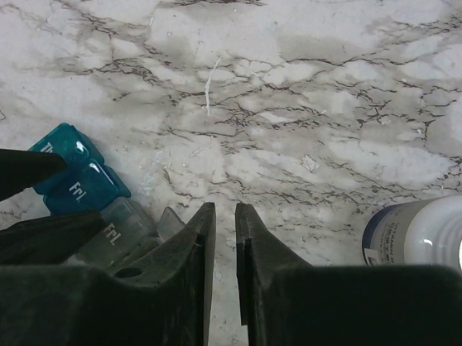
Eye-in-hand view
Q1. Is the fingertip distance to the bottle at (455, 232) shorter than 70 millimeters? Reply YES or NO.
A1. NO

